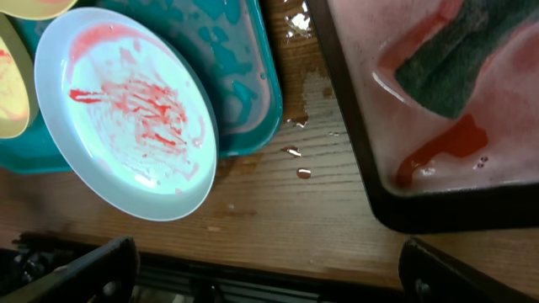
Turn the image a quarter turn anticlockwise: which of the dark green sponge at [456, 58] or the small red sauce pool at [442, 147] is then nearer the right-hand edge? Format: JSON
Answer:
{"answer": "the small red sauce pool"}
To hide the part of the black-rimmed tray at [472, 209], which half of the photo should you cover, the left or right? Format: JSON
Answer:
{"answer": "right"}
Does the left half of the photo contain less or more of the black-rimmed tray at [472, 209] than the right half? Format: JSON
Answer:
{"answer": "less"}
